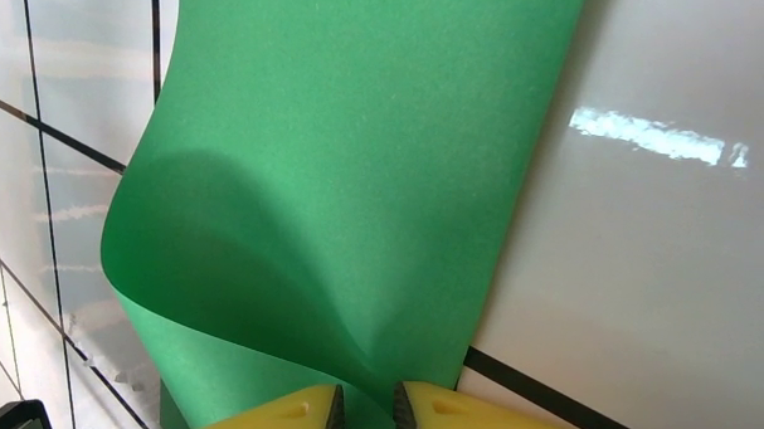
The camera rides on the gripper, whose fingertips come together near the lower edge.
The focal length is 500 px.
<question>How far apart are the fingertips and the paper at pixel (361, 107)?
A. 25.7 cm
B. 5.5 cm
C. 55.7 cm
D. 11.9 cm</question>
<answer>B</answer>
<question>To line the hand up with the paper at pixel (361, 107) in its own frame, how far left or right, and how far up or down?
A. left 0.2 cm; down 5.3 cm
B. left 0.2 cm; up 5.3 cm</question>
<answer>B</answer>
